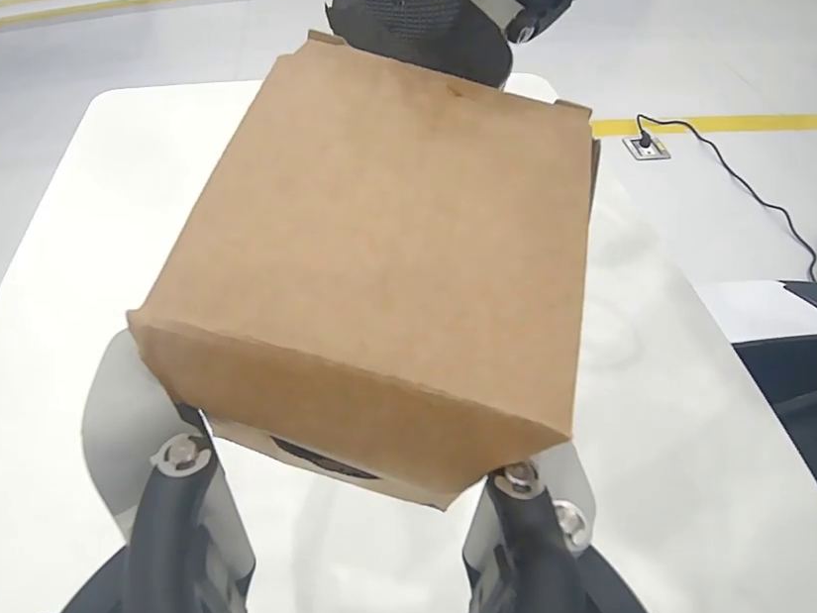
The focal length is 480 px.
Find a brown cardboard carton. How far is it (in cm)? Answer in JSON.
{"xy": [384, 261], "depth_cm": 8.8}
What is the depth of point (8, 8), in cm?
257.8
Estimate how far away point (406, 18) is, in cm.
15.0
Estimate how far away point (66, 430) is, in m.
0.322
